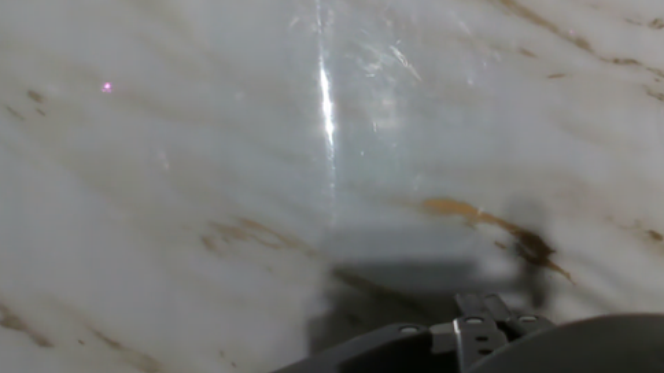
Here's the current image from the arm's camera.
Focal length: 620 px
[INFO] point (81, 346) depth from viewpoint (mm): 414
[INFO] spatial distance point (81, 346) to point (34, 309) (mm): 38
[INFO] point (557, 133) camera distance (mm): 404
